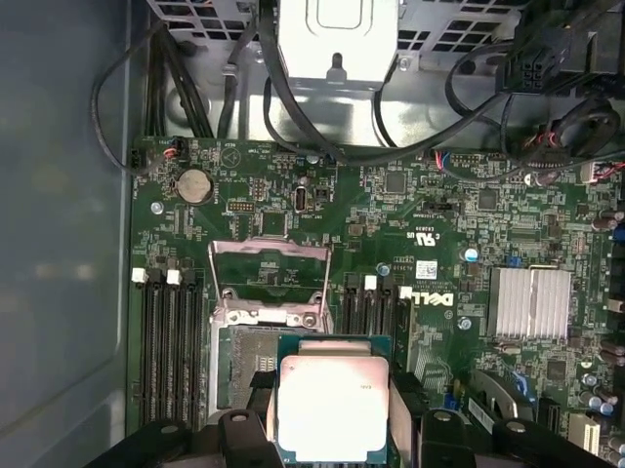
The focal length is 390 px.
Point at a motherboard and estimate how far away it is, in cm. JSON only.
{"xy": [495, 267], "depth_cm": 24.5}
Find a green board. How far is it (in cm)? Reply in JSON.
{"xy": [402, 216], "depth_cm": 24.4}
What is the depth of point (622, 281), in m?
0.240
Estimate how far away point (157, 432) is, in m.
0.097
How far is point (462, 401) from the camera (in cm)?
22.9
